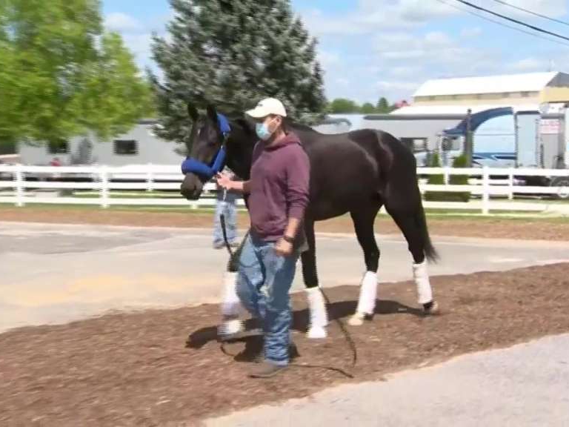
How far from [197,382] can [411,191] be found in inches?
125

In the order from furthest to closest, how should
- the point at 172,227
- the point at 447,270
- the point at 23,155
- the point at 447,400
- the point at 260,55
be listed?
the point at 23,155 → the point at 260,55 → the point at 172,227 → the point at 447,270 → the point at 447,400

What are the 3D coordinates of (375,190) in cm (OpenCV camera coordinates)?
(84, -21, 747)

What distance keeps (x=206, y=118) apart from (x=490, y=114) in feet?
87.7

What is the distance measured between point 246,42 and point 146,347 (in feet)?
80.4

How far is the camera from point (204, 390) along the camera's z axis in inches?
209

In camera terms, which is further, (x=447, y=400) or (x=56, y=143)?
(x=56, y=143)

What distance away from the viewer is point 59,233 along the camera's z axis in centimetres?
1681

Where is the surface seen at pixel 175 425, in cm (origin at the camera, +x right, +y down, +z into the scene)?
(-63, 123, 474)

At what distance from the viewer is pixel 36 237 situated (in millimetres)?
16072

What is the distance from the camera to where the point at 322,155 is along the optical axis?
6.95 metres

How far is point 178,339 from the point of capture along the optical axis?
666 centimetres

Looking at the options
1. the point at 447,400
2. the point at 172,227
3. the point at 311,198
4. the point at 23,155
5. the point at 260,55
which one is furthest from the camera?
the point at 23,155

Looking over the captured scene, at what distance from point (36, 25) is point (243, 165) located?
26.5m

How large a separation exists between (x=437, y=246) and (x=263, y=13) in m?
17.9

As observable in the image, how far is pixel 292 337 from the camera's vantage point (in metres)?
6.88

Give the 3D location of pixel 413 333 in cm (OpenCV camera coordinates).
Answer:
(111, 103, 696)

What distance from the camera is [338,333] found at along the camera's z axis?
698 cm

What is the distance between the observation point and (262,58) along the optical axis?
97.7ft

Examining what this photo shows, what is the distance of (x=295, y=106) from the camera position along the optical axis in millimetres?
30268

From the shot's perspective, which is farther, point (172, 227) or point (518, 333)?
point (172, 227)

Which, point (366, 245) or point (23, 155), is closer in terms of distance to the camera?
point (366, 245)

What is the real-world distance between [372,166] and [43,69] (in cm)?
2534
